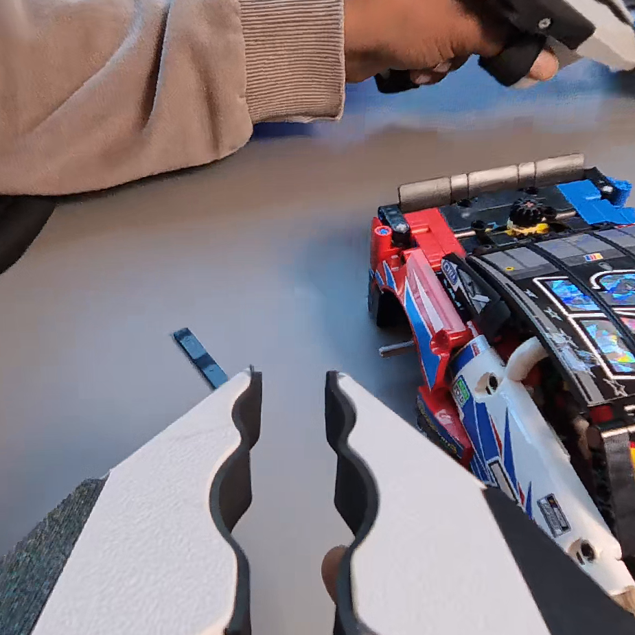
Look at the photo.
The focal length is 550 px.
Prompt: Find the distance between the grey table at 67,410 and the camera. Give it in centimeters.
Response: 24.7

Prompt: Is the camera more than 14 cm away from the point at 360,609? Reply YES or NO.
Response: NO

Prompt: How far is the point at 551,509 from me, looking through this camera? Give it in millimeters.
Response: 160

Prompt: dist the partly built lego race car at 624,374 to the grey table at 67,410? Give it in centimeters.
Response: 22.2

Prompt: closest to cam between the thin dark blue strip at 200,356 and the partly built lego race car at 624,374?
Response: partly built lego race car

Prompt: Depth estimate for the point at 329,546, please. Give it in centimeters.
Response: 19.6

